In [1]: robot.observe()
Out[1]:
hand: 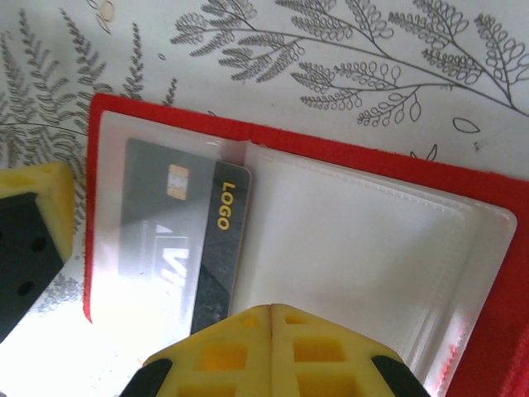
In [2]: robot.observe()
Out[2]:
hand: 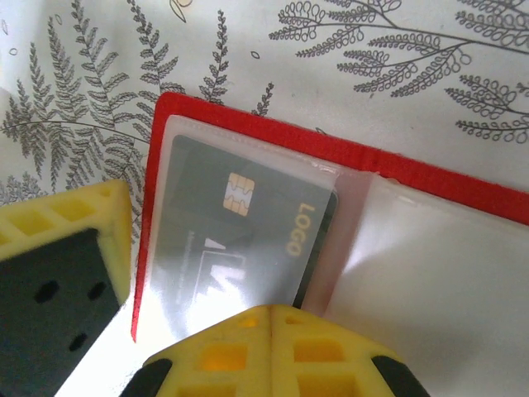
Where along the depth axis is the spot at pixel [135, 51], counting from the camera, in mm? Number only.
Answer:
116
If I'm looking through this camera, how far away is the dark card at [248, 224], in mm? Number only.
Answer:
95
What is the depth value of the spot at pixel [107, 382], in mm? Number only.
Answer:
160
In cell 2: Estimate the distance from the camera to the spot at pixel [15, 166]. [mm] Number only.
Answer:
168
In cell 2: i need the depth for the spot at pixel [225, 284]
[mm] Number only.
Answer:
103
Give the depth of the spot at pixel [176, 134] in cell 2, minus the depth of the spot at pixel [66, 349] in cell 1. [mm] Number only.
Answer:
-69
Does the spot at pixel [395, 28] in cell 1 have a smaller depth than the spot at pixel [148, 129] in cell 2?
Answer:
yes
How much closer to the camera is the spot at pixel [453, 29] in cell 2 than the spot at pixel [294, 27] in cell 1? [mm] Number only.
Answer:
25
